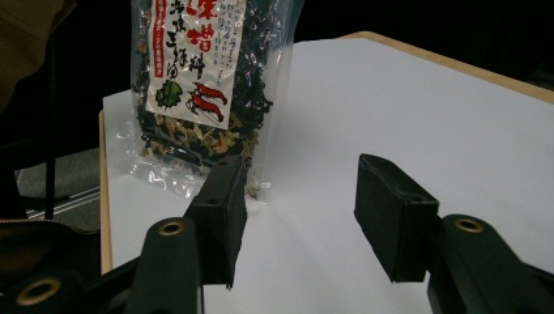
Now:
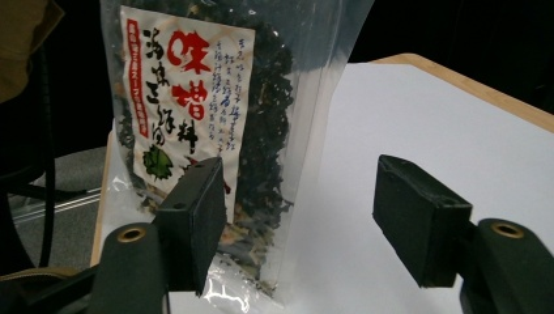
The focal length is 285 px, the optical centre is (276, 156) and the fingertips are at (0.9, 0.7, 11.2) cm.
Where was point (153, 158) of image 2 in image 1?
[165, 92]
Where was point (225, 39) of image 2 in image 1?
out of view
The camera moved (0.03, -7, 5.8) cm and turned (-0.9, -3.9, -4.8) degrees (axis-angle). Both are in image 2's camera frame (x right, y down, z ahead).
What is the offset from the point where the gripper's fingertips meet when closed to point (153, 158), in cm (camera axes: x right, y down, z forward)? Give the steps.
In image 1: (165, 92)
Lens distortion: small
With the camera's turn undone = (165, 92) rotated by (0.9, 3.9, 4.8) degrees = (192, 81)
Disparity in y = 81 - 158 = -77 px
Pixels from centre = 81 - 156 = -75 px
Depth = (focal length × move down - pixels from centre × move ahead) / disparity = (285 × (-7) - (-75) × 5.8) / (-77) = (-1995 - (-435)) / (-77) = -1560 / (-77) = 20.3 cm
Right of the camera = (x - centre x) × depth / focal length = (153 - 276) × 20.3 / 285 = -8.8 cm
Down from the camera = (y - centre y) × depth / focal length = (158 - 156) × 20.3 / 285 = 0.1 cm
Offset = (right, down, depth) - fingertips = (-8.8, 0.1, 20.3) - (0.9, 0.7, 11.2) = (-9.7, -0.6, 9.1) cm
If I closed now, would that point be between the fingertips? no
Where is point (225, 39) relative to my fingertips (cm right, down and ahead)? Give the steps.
In image 1: out of view, so can't triangulate
Depth ≈ 16.2 cm
Right of the camera = (x - centre x) × depth / focal length = (225 - 276) × 16.2 / 285 = -2.9 cm
Down from the camera = (y - centre y) × depth / focal length = (39 - 156) × 16.2 / 285 = -6.7 cm
Offset = (right, down, depth) - fingertips = (-2.9, -6.7, 16.2) - (0.9, 0.7, 11.2) = (-3.8, -7.4, 5.0) cm
If I closed now, would that point be between the fingertips? no
